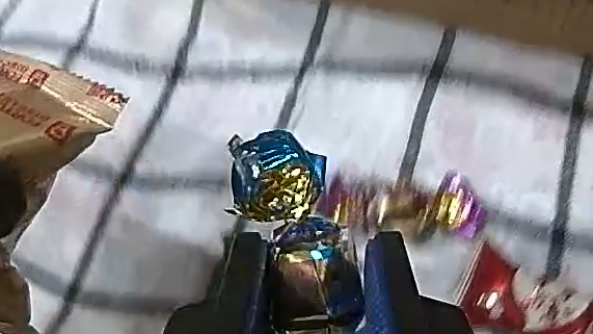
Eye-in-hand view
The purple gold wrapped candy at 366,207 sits 8.7 inches from the camera.
